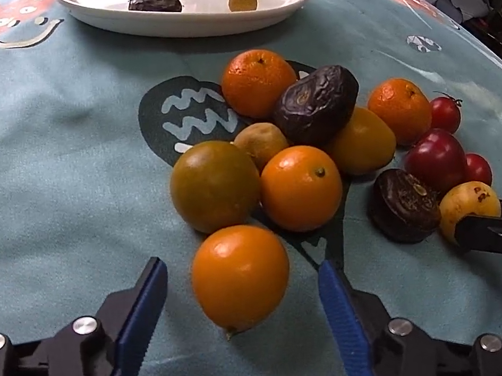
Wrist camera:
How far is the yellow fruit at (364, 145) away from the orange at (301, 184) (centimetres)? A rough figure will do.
5
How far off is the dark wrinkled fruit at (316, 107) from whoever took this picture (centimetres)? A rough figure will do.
14
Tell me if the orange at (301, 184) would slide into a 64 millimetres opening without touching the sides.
yes
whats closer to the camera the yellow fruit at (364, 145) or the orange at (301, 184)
orange
